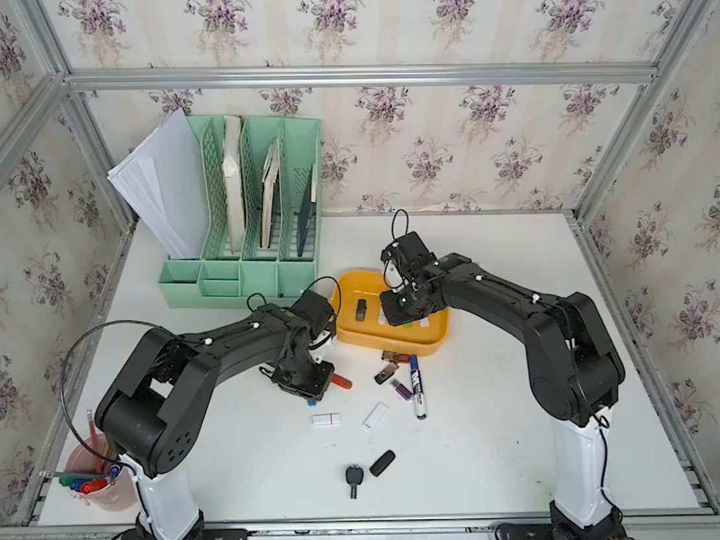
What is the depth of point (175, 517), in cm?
60.8
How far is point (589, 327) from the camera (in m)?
0.559
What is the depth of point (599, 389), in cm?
54.6
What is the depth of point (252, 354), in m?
0.602
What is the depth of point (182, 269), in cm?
104.5
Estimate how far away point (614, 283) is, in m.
1.156
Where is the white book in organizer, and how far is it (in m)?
(236, 218), 1.044 m
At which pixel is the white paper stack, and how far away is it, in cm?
(162, 177), 96.5 cm
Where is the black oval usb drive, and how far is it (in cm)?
(383, 462), 83.5 cm
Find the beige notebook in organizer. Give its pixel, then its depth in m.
(270, 166), 1.027 m
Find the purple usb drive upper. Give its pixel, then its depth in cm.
(399, 388), 92.7 cm
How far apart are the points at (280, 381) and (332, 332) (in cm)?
13.6
